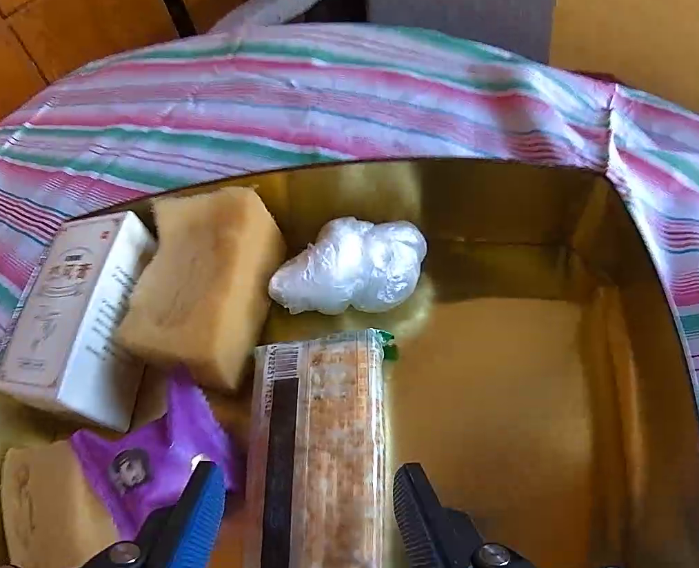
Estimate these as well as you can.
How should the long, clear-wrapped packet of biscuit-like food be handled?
Gently, to avoid crushing the contents.
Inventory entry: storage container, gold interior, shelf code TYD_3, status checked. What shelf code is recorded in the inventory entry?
TYD_3
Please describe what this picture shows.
A gripper is positioned over a shiny gold-coloured container holding several packaged items and tan blocks, set on a striped cloth.
Find the depth of the cracker packet at pixel (324, 464). Reply in plain English.
Approximately 13.0 cm.
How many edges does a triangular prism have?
Nine edges
I need to know: is the spot at pixel (5, 140) nearer the camera than the spot at pixel (650, 413) is? Yes or no?
no
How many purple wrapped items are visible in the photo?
There is one purple wrapped item.
